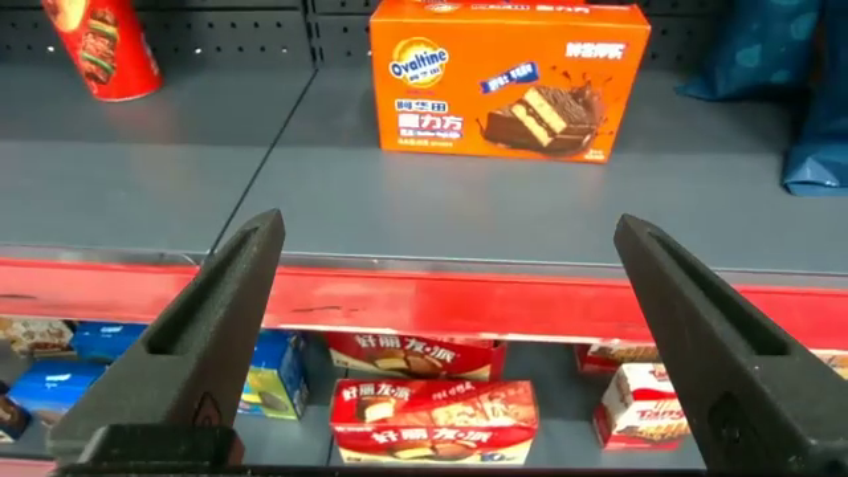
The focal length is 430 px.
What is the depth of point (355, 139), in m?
0.321
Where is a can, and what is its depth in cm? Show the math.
Pixel: (98, 27)
Edges: (72, 56), (141, 28)
Size in pixels = √((141 − 72)² + (56 − 28)²) = 74 px
Physical size ≈ 5.8 cm
Depth = focal length × physical size ÷ size in pixels = 430 × 5.8 ÷ 74 = 33.7 cm
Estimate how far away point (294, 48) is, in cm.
40.8
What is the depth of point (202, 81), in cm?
40.1
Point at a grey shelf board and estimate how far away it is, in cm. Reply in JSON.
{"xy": [416, 210], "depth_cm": 26.3}
